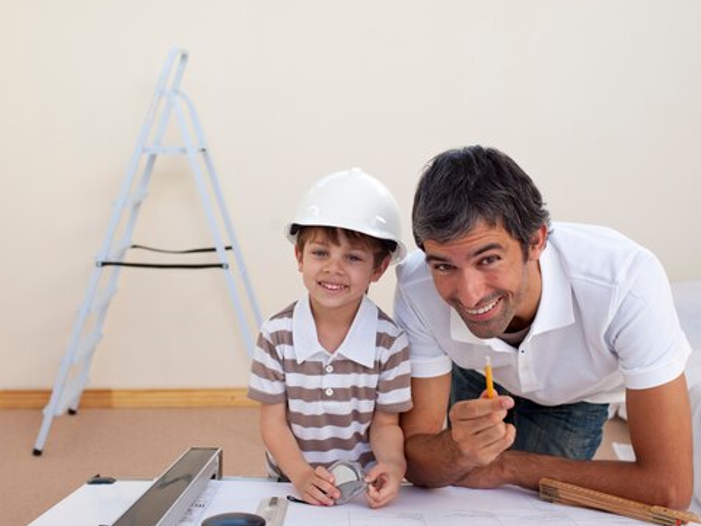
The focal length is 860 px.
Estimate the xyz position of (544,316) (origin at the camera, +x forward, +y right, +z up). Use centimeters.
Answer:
(159, 36, -10)

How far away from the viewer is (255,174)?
3.92 m

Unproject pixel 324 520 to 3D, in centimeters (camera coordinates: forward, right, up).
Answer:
(125, -4, -37)

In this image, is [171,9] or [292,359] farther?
[171,9]

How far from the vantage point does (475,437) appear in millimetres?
1288

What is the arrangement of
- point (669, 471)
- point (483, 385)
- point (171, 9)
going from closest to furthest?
point (669, 471), point (483, 385), point (171, 9)

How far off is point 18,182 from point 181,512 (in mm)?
3071

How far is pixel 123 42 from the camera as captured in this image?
383 centimetres

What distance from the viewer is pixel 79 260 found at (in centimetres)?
394

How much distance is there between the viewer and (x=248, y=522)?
96cm

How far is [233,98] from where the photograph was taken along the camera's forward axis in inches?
153

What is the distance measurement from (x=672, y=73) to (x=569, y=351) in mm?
2695

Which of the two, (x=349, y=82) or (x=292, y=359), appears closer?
(x=292, y=359)

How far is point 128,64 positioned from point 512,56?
1722 millimetres

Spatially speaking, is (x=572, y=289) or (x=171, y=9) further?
(x=171, y=9)

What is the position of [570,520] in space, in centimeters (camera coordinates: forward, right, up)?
(126, 32, -38)

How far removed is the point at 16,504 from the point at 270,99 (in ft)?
6.55

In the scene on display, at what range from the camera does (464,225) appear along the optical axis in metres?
1.39

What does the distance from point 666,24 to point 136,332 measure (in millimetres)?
2809

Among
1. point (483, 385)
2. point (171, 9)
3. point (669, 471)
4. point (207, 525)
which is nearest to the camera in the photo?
point (207, 525)

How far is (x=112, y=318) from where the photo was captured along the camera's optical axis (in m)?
3.98

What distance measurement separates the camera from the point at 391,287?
3991 millimetres

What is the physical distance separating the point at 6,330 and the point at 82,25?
143 cm
